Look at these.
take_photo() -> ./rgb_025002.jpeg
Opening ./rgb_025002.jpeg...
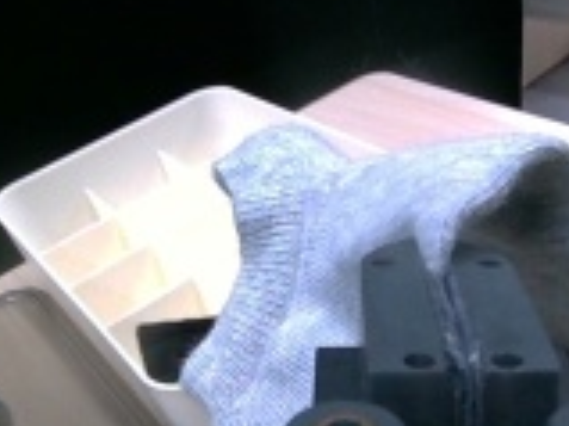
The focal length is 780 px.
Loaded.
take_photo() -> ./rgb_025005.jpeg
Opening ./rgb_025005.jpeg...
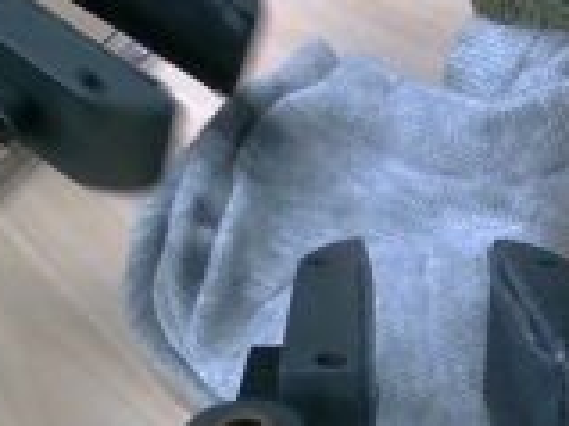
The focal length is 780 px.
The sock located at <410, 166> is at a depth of 14.1 cm.
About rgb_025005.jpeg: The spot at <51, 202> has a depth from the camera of 22.2 cm.
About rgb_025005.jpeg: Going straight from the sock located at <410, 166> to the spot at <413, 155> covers 0.2 cm.
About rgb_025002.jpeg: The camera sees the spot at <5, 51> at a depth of 124.4 cm.
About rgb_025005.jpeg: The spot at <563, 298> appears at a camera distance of 7.7 cm.
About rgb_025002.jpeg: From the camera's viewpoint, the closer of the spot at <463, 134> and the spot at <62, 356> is the spot at <62, 356>.
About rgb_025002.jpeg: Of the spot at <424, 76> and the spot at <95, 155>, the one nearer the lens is the spot at <95, 155>.
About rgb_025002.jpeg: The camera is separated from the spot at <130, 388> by 46.8 cm.
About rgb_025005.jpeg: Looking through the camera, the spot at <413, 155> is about 14.1 cm away.
